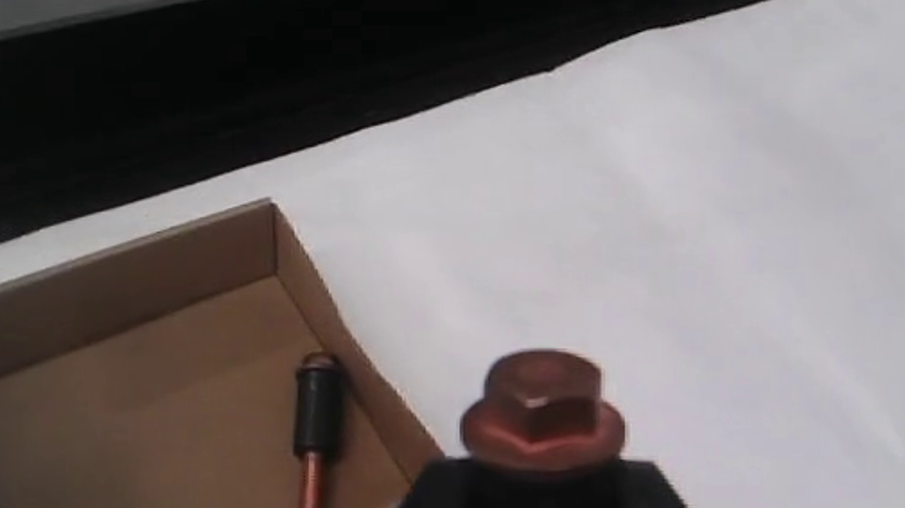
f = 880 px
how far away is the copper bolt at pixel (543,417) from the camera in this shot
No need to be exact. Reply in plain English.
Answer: Relative to the camera, the copper bolt at pixel (543,417) sits at a depth of 4 inches.
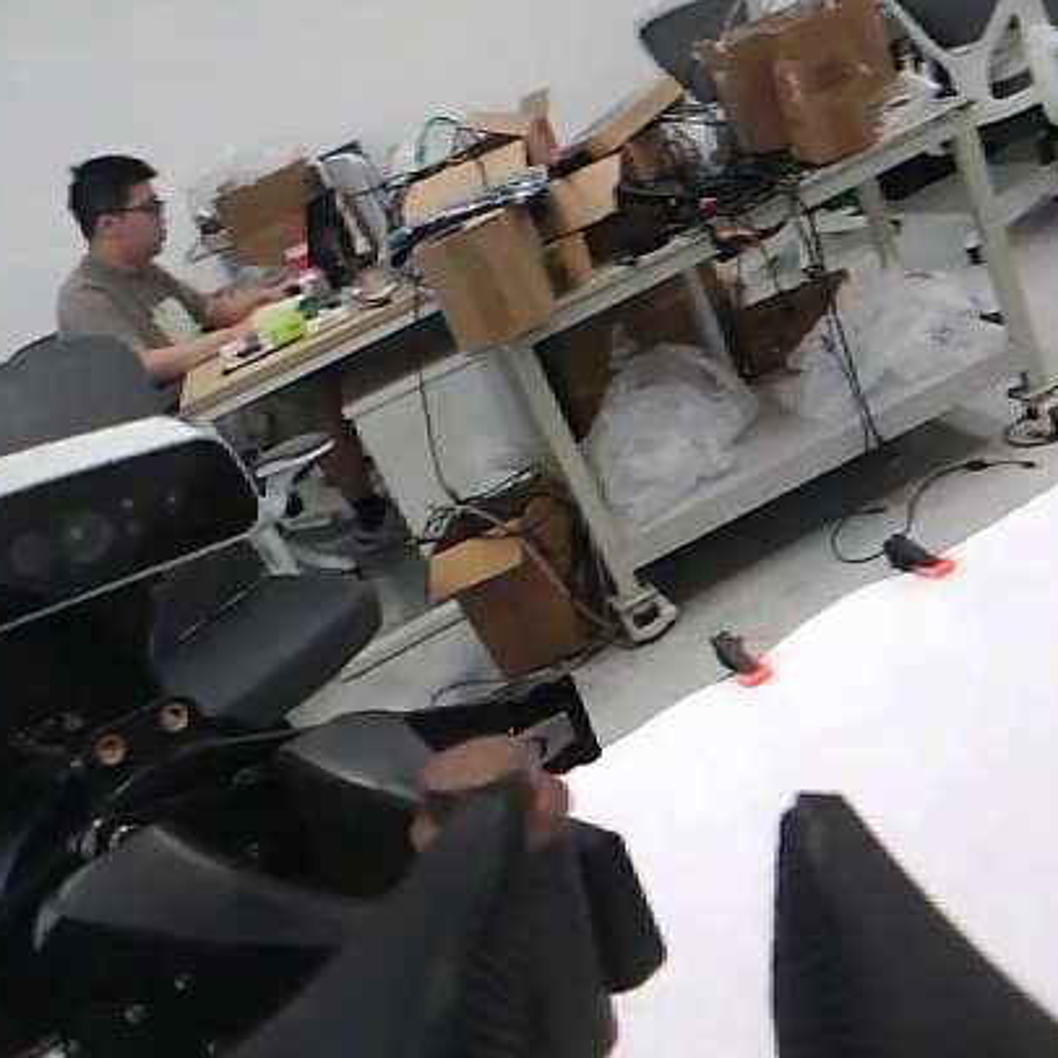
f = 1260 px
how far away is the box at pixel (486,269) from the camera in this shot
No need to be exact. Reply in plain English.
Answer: Relative to the camera, the box at pixel (486,269) sits at a depth of 96 inches.
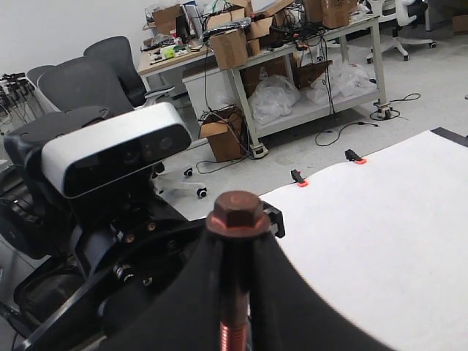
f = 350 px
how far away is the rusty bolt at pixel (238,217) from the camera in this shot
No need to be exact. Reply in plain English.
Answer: Relative to the camera, the rusty bolt at pixel (238,217) sits at a depth of 4 inches.
